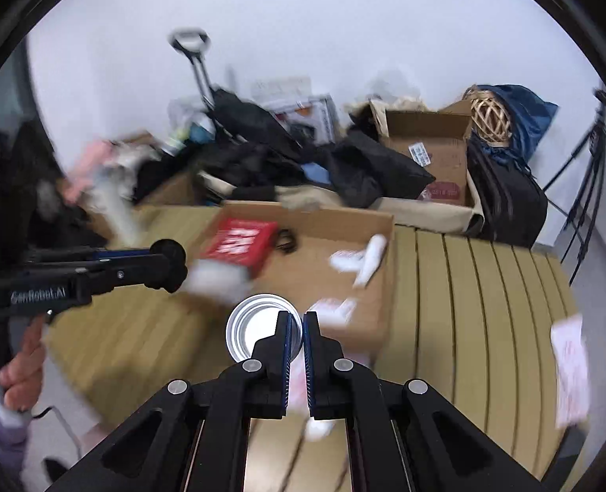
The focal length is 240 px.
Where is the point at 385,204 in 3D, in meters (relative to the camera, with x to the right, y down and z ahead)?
(0.170, -0.087, 0.476)

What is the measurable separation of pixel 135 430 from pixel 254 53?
107.4 cm

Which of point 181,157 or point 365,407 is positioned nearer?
point 365,407

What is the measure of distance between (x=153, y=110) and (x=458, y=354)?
1.522 metres

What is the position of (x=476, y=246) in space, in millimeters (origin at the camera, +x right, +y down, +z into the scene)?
(340, -3, 387)

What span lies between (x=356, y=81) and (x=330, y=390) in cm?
92.1

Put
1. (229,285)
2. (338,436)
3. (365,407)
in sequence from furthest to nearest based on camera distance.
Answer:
1. (229,285)
2. (338,436)
3. (365,407)

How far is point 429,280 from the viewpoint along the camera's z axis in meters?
0.350

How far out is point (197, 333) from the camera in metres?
0.325

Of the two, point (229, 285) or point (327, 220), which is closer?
point (229, 285)

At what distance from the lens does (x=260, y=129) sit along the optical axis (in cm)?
72.4

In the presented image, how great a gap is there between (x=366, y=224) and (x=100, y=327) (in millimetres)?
546

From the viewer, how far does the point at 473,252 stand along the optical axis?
0.376m

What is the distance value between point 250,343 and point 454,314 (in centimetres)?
31.3

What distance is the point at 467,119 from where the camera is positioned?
0.384 meters

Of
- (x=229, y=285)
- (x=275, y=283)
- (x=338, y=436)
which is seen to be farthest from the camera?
(x=275, y=283)

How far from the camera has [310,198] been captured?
20.69 inches

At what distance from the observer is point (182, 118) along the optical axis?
3.235ft

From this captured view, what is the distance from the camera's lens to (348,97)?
0.762 meters

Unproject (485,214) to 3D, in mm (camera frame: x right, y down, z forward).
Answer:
(397, -73, 417)

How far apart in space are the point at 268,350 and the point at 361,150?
1.361 ft

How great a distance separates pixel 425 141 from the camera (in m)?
0.494

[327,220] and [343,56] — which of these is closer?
[327,220]
